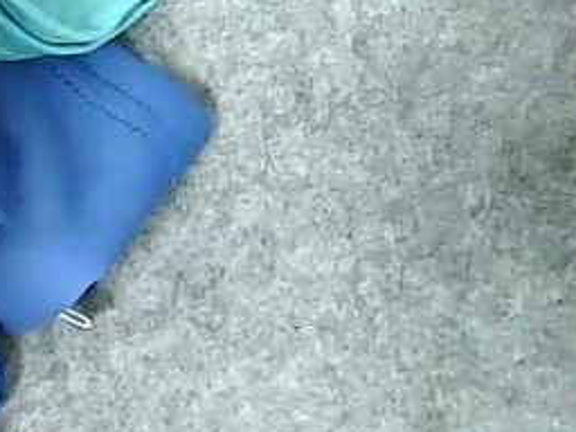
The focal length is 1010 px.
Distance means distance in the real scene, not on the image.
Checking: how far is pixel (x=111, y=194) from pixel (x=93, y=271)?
About 19 mm

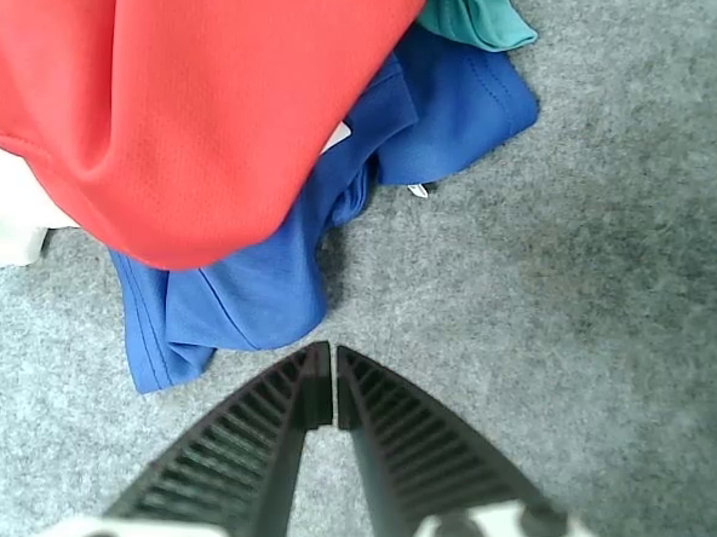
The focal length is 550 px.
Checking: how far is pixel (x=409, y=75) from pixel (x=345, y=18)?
About 96 mm

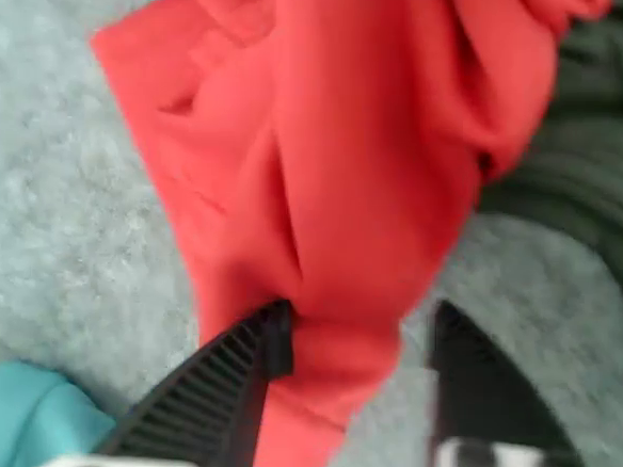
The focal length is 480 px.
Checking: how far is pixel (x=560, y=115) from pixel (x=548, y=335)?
About 67 mm

